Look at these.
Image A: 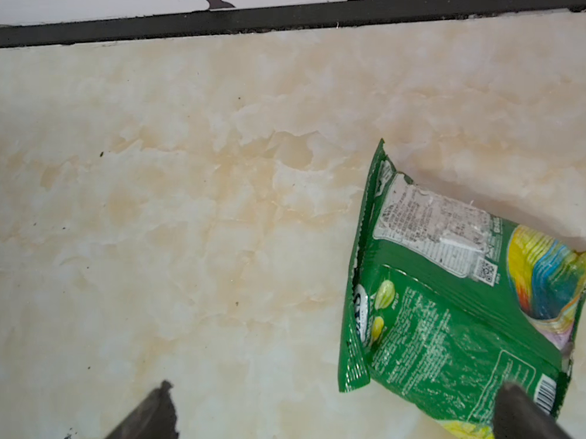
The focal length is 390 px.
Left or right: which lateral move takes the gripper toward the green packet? right
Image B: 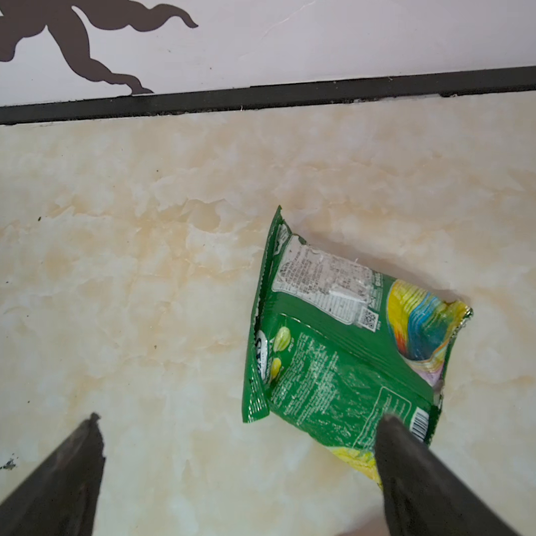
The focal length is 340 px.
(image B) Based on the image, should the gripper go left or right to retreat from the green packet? left
